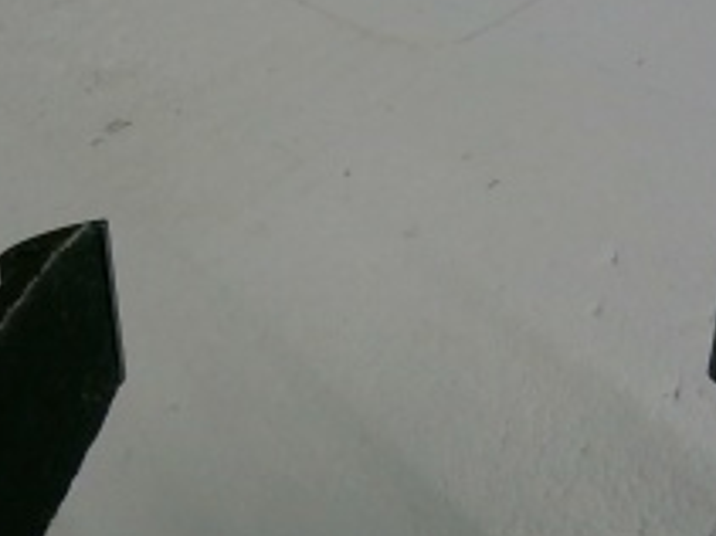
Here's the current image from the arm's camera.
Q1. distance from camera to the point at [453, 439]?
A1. 16.6 cm

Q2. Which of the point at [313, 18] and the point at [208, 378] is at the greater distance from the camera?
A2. the point at [313, 18]

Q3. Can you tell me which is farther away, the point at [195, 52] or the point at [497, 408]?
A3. the point at [195, 52]

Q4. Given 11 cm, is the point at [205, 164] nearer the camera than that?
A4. no

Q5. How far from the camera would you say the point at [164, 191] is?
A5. 22.3 cm

